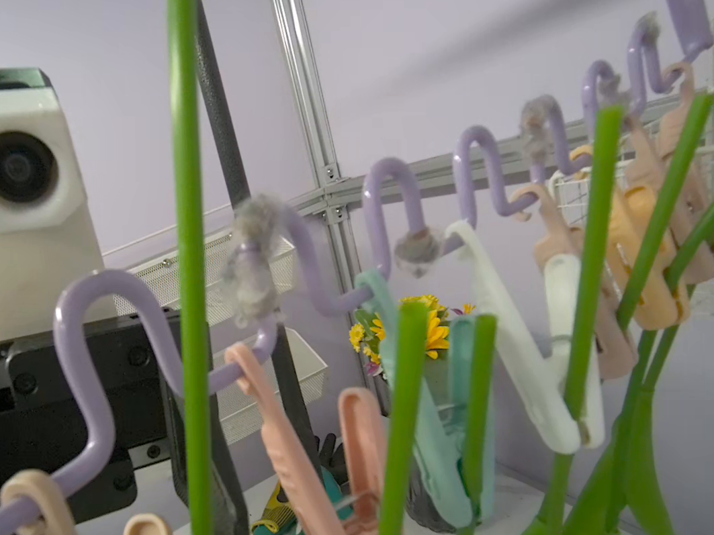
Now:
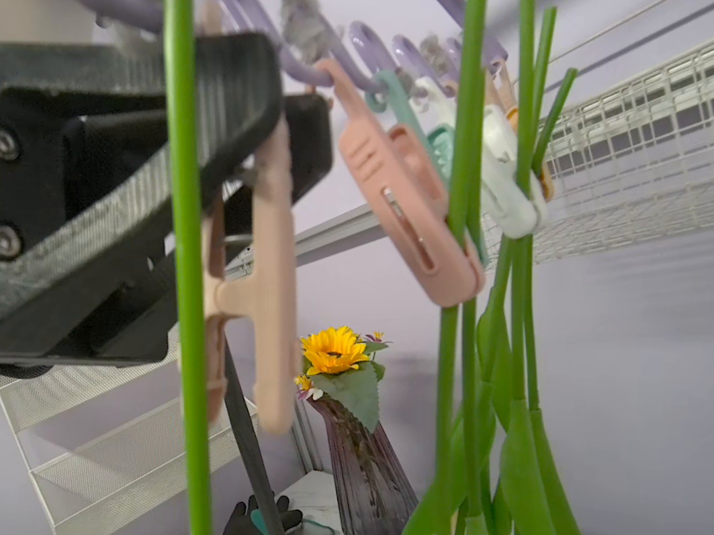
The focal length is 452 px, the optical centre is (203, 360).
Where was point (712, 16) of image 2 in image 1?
out of view
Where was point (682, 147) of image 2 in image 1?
out of view
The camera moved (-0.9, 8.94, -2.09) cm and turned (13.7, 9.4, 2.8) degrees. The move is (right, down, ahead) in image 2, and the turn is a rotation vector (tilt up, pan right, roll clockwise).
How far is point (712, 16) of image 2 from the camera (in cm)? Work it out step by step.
Match in image 1: out of view, so can't triangulate
Depth by eye ~ 31.4 cm
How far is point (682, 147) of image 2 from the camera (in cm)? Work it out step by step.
Match in image 1: out of view, so can't triangulate
Depth by eye ~ 34.2 cm
